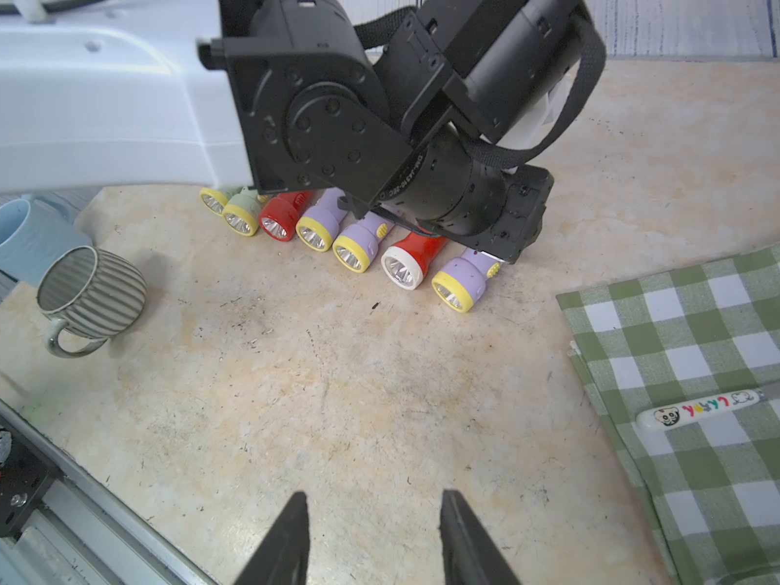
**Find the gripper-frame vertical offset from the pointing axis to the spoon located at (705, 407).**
down: 7.1 cm

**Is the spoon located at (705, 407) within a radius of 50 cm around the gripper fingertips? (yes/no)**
yes

